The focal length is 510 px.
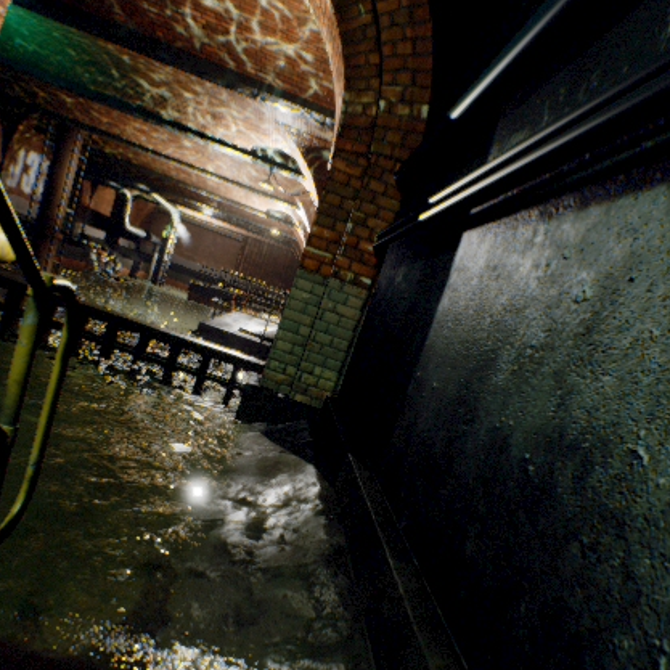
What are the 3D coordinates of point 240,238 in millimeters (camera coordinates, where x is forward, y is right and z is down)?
(43701, -7931, -7683)

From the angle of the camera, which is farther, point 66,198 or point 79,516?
point 66,198

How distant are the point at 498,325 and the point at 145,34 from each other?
9.54 m

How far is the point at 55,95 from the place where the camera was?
56.3ft

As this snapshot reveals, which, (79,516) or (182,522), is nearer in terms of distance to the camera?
(79,516)

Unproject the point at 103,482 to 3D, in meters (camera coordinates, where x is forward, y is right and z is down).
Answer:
(2.67, -1.27, 0.81)

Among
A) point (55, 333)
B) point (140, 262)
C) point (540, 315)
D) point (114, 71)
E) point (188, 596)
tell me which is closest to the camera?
point (540, 315)

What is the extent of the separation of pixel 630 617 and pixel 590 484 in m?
0.27

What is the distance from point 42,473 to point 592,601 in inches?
114

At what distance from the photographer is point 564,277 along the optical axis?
1444 millimetres

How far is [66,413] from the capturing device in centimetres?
386

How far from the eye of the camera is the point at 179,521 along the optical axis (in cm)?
244

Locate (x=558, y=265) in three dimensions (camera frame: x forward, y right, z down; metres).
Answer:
(1.50, 0.62, -0.18)

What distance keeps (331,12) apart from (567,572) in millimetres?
4689

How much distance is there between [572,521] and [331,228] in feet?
12.5

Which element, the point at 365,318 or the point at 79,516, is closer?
the point at 79,516

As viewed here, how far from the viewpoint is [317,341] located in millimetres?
4472

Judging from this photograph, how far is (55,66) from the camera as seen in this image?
522 inches

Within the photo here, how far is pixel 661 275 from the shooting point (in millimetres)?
1074

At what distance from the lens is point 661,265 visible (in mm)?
1086

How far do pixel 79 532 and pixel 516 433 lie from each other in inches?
74.0

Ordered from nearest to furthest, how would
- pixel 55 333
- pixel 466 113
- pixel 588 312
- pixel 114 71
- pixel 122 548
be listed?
pixel 588 312 → pixel 122 548 → pixel 466 113 → pixel 55 333 → pixel 114 71

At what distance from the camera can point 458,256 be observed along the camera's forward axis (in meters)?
2.47
